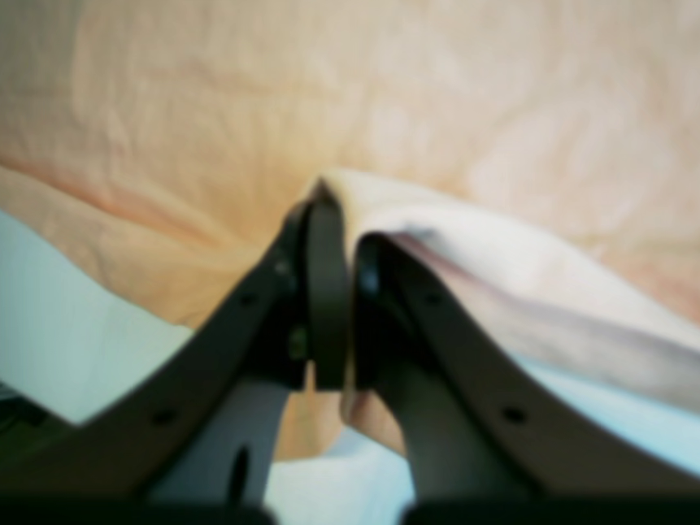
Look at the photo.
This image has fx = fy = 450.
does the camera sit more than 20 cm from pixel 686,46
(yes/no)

No

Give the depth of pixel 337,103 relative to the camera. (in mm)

205 mm

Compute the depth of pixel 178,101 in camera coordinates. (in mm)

258 mm

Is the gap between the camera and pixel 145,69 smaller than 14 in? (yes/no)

Yes

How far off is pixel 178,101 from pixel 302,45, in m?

0.09 m

